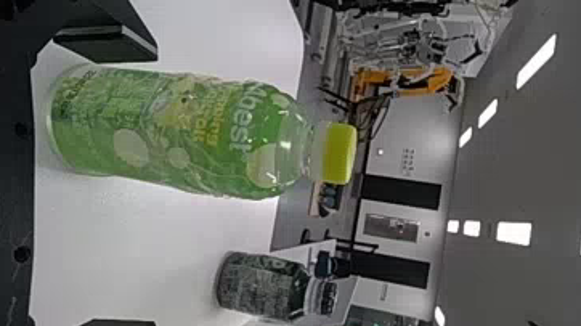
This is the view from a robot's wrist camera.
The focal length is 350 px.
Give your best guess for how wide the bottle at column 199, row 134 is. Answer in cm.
5.6 centimeters
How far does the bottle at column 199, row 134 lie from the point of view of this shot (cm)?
15.4 centimeters
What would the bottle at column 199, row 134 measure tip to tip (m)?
0.153 meters
